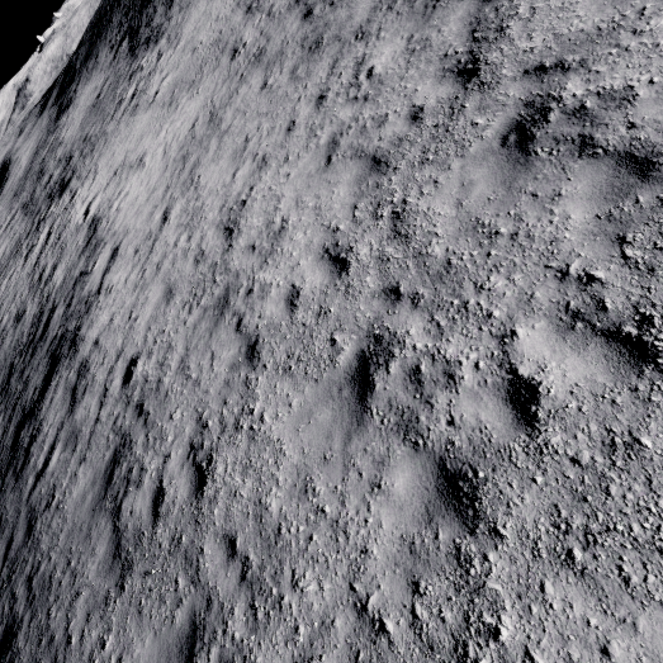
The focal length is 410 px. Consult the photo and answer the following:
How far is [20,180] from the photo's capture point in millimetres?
44845

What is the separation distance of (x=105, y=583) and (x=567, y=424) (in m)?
7.29

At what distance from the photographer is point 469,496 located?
4.03m

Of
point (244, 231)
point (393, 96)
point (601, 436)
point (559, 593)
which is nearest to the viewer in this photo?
point (559, 593)

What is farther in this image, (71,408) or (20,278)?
(20,278)

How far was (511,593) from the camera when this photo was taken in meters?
3.49

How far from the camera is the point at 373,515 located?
176 inches

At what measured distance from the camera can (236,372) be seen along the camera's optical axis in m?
7.02

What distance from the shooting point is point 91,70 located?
43674 mm

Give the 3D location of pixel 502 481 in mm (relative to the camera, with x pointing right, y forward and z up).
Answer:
(1632, 3943, -1439)

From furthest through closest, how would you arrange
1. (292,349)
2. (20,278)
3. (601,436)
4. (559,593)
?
(20,278) > (292,349) > (601,436) > (559,593)

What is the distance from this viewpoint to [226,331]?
7792 mm

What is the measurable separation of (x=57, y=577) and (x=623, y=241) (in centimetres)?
1039

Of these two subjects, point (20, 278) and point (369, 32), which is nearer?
point (369, 32)

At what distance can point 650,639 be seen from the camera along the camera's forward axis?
9.66 feet

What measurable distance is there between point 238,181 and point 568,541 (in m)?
10.3

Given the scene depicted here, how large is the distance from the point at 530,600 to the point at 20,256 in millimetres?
30050

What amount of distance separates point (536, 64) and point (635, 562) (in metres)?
6.78

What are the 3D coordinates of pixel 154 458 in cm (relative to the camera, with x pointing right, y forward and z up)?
(-325, 721, -232)

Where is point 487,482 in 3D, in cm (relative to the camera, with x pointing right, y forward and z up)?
(151, 401, -148)

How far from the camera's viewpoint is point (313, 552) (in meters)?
4.64

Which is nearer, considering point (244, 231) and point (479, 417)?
point (479, 417)

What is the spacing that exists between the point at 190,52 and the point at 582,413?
2611cm
